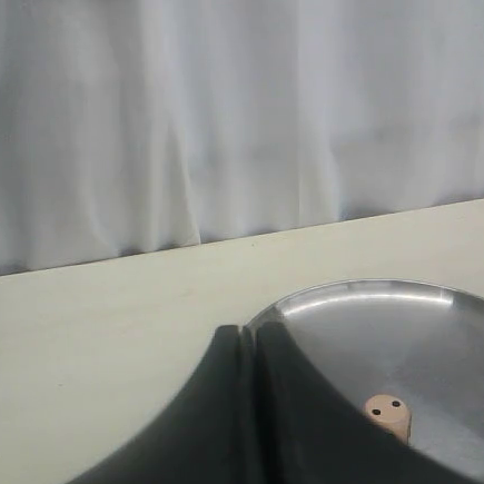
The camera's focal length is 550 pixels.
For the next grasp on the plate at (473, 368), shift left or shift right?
right
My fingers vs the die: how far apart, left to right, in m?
right: 0.089 m
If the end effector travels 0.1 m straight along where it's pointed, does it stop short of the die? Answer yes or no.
yes
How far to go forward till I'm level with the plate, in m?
0.265 m
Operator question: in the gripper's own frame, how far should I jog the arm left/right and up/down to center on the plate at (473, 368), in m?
right: 0.172 m / down: 0.170 m
